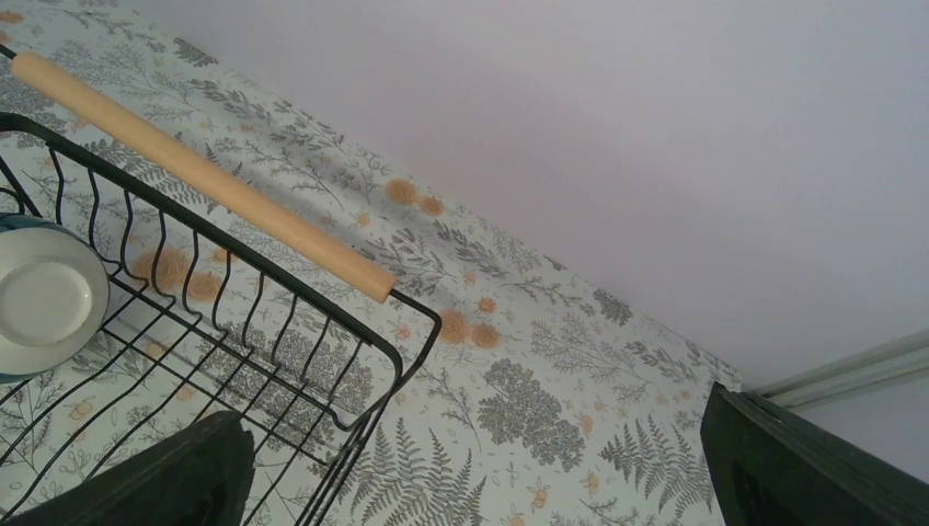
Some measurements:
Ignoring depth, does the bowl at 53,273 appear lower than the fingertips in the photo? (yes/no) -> No
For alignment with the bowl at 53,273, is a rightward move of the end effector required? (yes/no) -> No
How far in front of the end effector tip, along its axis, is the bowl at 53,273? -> 18.7 cm
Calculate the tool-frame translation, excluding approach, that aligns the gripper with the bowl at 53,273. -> 27.0 cm left, then 5.9 cm down
